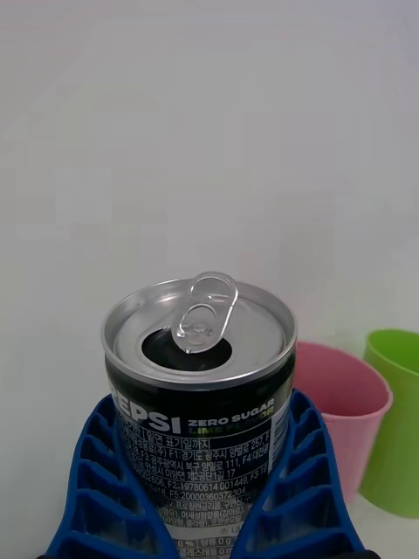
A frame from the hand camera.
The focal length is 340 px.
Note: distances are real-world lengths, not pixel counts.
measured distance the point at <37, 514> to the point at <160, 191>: 36 cm
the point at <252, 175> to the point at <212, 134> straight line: 6 cm
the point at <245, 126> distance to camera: 37 cm
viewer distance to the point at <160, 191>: 33 cm
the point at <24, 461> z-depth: 34 cm
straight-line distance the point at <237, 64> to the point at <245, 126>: 6 cm
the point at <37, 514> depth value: 36 cm
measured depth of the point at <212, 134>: 35 cm
